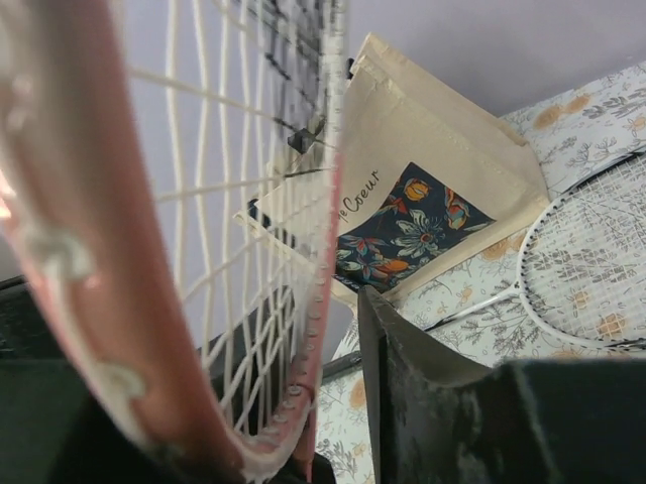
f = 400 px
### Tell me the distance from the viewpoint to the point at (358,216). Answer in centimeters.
45 centimeters

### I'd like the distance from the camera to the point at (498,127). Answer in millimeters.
498 millimeters

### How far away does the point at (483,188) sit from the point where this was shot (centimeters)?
43 centimeters

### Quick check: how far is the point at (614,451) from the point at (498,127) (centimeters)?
53 centimeters

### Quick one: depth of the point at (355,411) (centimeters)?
53 centimeters

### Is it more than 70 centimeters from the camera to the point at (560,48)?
no

